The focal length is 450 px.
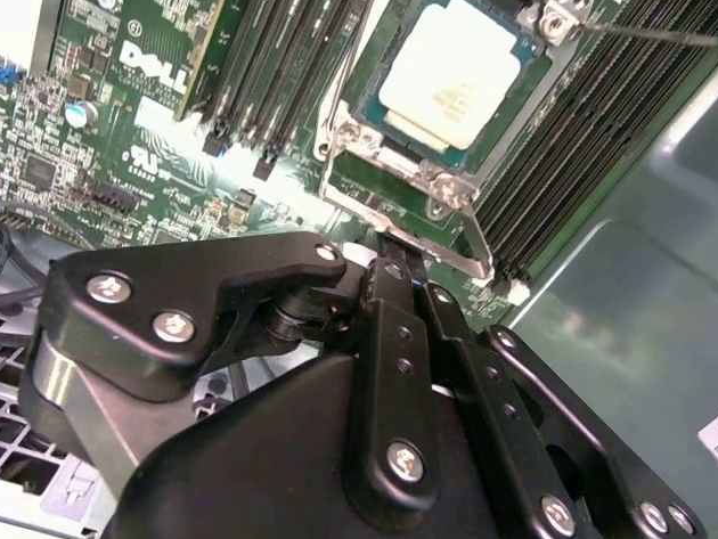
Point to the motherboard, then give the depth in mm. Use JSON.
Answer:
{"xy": [109, 133], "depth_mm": 184}

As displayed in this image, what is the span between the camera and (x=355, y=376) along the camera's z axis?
0.08m

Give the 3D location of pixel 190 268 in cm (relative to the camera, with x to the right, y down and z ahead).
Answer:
(-3.1, 0.0, 8.4)

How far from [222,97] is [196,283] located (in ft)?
0.39

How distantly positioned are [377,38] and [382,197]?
0.210 ft

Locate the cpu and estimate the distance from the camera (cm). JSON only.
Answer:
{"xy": [450, 75], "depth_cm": 16.9}

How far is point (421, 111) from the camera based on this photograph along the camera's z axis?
17.5 centimetres

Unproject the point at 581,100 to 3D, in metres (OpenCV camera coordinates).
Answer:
(0.090, -0.068, 0.181)

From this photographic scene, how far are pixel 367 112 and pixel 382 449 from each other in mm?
143

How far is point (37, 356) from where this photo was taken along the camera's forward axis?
0.07 m

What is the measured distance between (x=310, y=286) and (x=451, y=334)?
37mm

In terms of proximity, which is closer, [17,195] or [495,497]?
[495,497]

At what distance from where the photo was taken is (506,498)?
2.70 inches

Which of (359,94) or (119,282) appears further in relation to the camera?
(359,94)

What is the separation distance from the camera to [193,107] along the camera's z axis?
0.16 m

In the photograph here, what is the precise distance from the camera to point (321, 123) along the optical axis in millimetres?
182

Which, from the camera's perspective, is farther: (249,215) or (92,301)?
(249,215)

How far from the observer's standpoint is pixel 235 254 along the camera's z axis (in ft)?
0.31

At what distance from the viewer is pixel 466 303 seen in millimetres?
229
